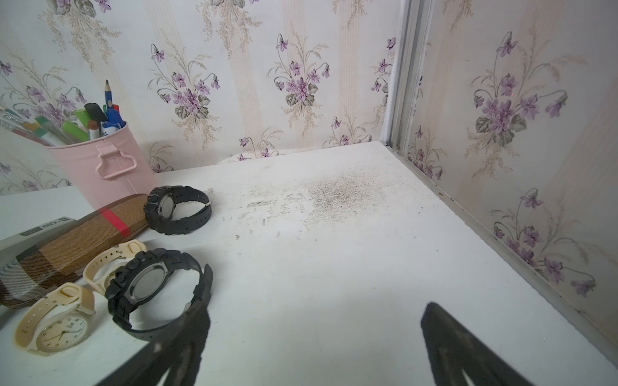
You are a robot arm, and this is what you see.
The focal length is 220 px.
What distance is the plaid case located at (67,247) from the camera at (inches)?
9.7 in
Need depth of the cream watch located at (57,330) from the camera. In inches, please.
7.2 in
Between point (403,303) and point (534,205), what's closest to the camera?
Point (403,303)
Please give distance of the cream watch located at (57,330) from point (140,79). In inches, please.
14.9 in
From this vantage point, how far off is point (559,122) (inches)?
9.3 in
